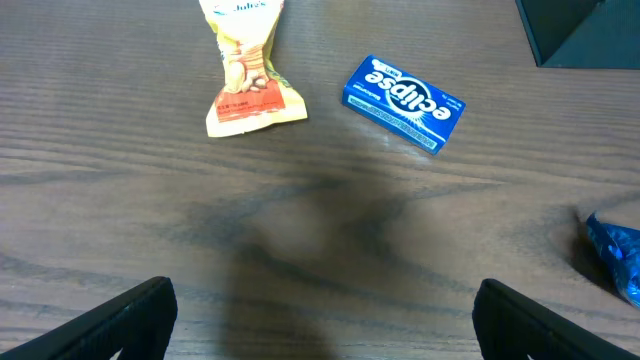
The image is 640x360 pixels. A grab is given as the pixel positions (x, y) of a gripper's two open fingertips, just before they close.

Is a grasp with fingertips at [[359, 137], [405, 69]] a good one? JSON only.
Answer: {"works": true}

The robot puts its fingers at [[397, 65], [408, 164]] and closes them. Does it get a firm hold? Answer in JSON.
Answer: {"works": true}

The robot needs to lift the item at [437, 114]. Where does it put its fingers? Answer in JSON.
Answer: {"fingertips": [[336, 94], [447, 157]]}

